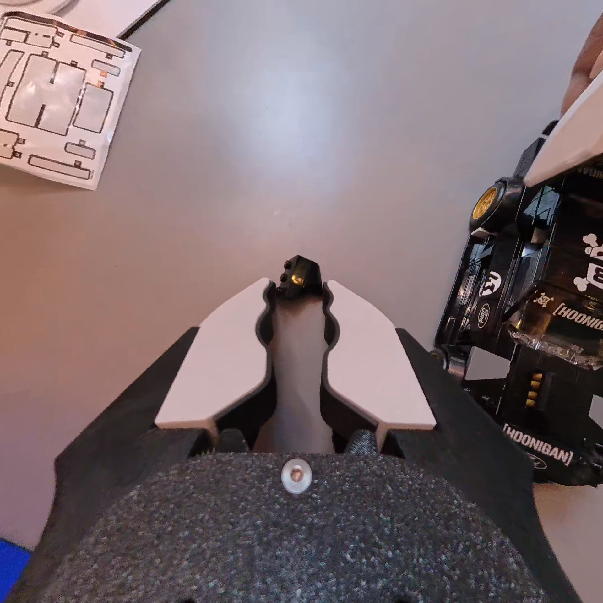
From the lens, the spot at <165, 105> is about 169 mm away.
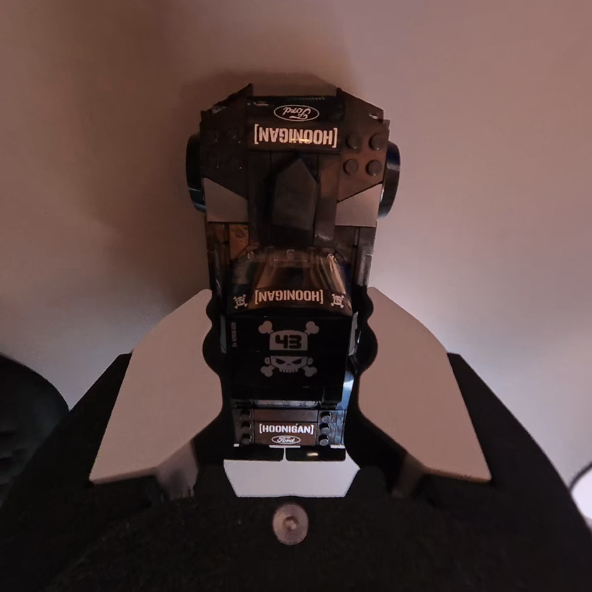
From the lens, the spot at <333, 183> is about 110 mm away.
